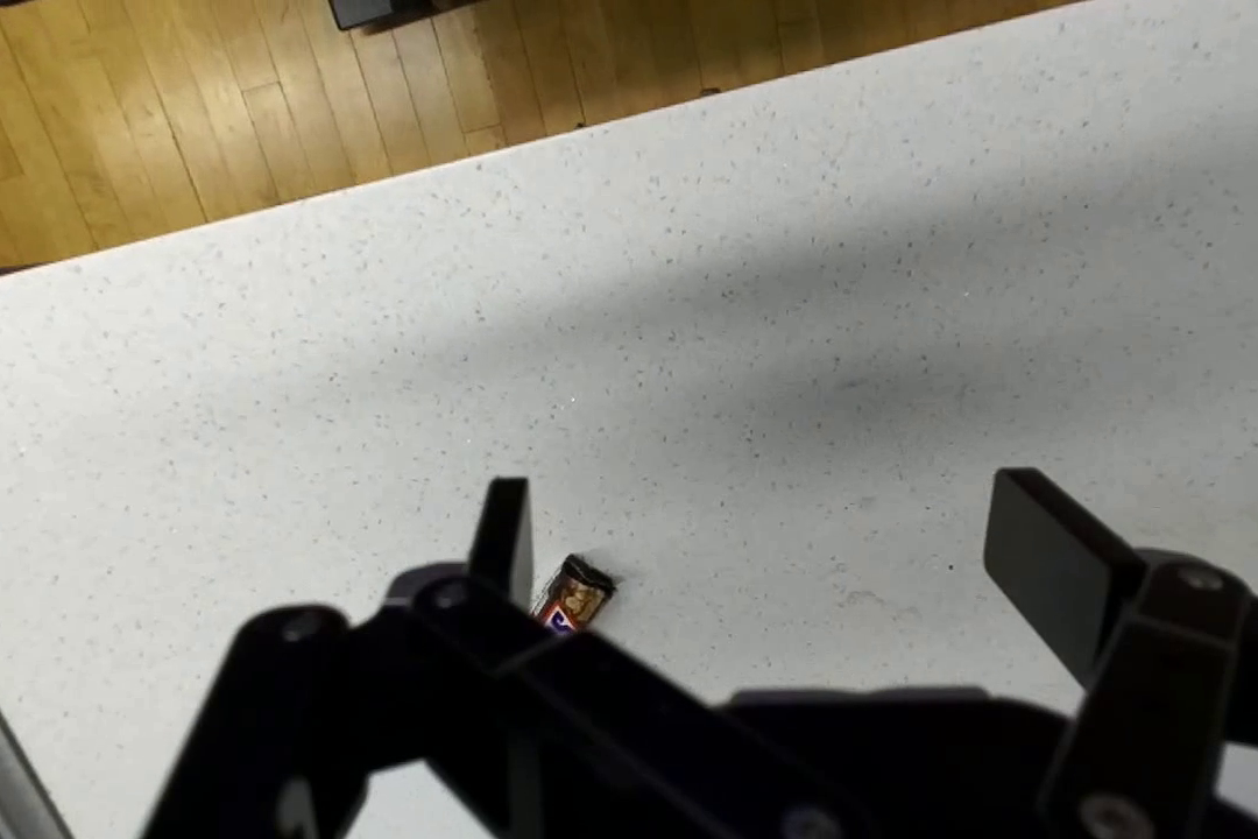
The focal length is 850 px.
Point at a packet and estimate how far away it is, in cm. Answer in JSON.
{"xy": [577, 596], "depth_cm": 47.2}
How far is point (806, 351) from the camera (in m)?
0.45
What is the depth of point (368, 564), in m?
0.49
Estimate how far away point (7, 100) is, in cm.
126.4
